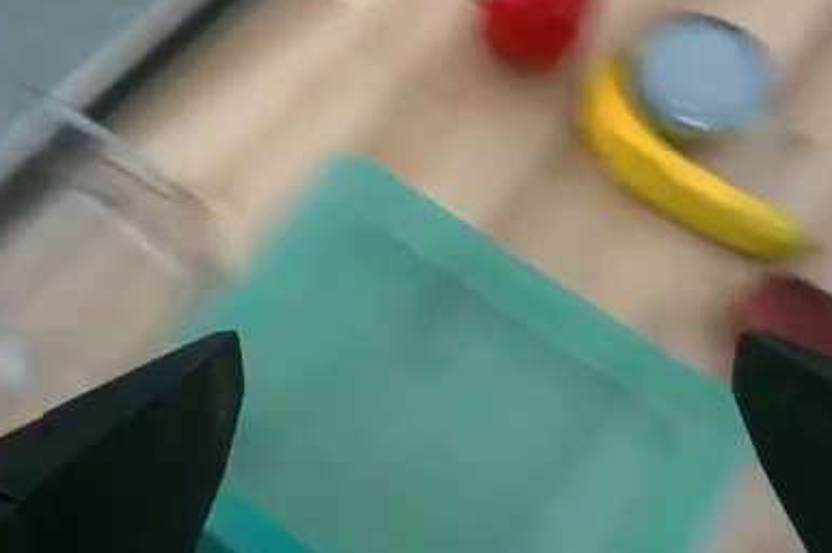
Suppose someone mistakenly exchanged the positions of the red fruit at (537, 1) and the yellow banana at (729, 214). Would the yellow banana at (729, 214) end up on the left or right of the red fruit at (537, 1) from this camera's view?

left

In a left-right mirrored copy of the photo, which side of the red fruit at (537, 1) is the yellow banana at (729, 214) on, left or right?

left

